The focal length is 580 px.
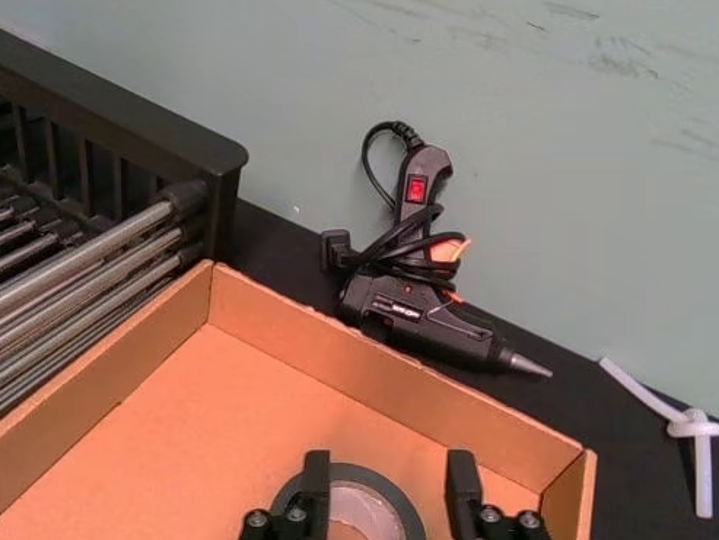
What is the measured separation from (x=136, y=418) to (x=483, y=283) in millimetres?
215

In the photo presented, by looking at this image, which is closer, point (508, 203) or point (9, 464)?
point (9, 464)

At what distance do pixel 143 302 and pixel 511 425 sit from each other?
176mm

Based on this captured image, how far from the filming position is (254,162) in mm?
392

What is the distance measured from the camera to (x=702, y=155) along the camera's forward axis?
0.274 meters

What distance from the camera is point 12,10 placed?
1.388 ft

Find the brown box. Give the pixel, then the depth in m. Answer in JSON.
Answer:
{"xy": [120, 451], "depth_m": 0.235}

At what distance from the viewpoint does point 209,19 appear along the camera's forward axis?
35.5cm

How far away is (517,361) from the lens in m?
0.316

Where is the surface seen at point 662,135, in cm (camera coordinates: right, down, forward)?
(14.7, -6.5, 27.7)

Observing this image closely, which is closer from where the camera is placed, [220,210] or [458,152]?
[220,210]

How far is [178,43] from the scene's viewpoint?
0.373 meters

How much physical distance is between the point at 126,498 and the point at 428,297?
6.93 inches

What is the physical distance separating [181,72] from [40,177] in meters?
0.113

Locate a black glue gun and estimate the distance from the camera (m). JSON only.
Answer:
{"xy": [425, 323], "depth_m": 0.313}

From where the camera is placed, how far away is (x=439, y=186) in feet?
1.063

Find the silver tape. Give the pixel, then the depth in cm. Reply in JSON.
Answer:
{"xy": [353, 531], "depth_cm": 23.1}

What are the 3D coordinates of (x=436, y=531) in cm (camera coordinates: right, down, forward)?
(3.3, 11.2, 24.0)

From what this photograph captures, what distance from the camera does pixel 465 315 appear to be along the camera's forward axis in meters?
0.318

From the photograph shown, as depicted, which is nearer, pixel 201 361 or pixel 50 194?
pixel 201 361
